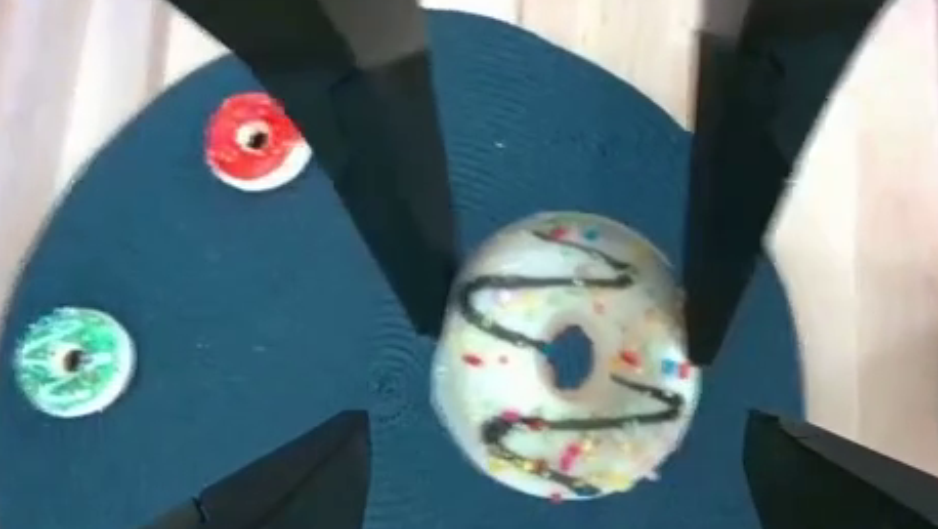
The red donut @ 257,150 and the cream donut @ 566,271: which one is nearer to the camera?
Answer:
cream donut
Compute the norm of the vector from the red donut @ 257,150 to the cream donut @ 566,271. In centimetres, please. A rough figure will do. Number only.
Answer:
26
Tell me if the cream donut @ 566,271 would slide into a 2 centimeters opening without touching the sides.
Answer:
no
